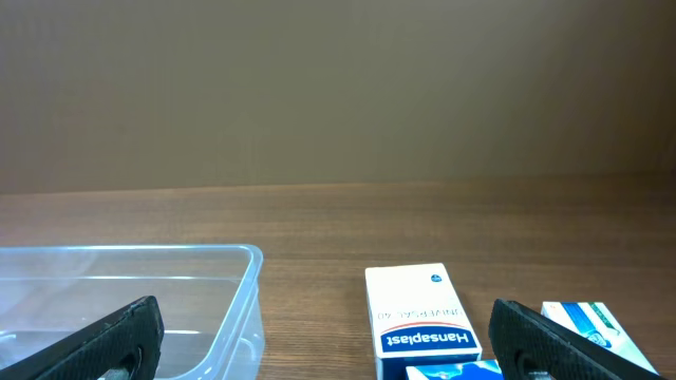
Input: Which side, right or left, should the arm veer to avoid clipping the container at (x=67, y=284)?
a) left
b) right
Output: b
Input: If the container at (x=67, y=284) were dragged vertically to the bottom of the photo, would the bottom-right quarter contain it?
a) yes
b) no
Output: b
